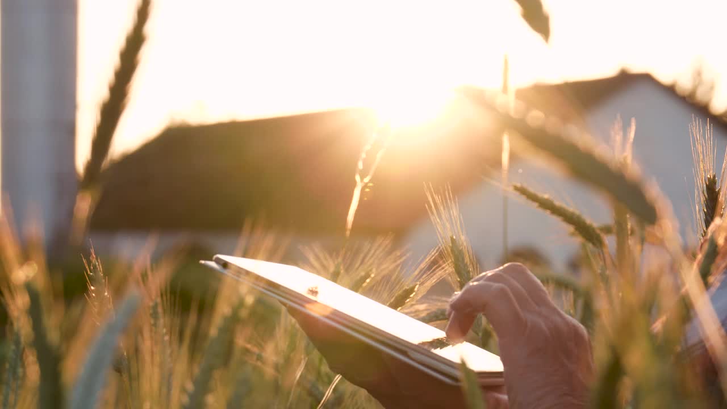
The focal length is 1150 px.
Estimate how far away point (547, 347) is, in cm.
77.4
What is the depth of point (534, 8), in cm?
64.1
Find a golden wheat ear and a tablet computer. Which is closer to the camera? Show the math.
Golden wheat ear: pixel (451, 236), depth ≈ 95.6 cm
Tablet computer: pixel (363, 320), depth ≈ 76.8 cm
Compare the depths: 76.8 < 95.6
Answer: tablet computer
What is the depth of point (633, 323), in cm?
46.0
